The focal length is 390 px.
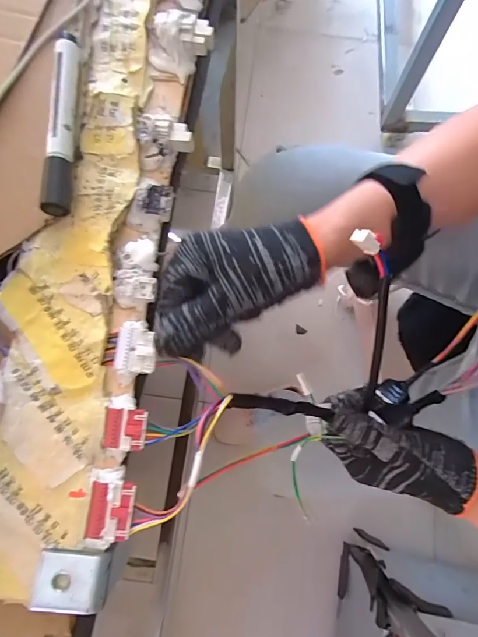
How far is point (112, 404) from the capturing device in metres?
0.241

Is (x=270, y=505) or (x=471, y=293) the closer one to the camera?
(x=471, y=293)

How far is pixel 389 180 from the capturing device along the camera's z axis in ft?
0.902

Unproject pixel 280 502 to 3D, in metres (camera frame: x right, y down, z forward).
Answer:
(0.107, 0.481, 1.011)

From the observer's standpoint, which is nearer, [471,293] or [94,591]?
[94,591]

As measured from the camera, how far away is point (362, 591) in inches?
32.08

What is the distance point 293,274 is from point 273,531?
0.963 m

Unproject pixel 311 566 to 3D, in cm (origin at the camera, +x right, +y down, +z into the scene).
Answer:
(18.1, 62.0, 96.7)

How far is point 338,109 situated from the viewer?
1.225m

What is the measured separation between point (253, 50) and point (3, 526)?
4.504 feet

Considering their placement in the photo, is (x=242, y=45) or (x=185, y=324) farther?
(x=242, y=45)

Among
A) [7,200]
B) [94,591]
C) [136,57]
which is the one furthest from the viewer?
[136,57]

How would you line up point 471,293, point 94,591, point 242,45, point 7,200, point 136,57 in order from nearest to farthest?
point 94,591 < point 7,200 < point 136,57 < point 471,293 < point 242,45

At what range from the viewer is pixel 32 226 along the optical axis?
25.7 cm

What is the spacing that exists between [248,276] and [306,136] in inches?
46.10

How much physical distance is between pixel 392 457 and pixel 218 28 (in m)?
0.571

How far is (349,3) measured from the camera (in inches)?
50.29

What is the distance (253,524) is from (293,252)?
3.089 feet

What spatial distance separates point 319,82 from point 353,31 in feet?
0.719

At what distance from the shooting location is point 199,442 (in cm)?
22.9

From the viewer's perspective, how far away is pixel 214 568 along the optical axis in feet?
3.160

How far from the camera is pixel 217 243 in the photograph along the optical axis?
0.252m

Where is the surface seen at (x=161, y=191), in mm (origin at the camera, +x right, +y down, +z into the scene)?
(-53, -87, 263)
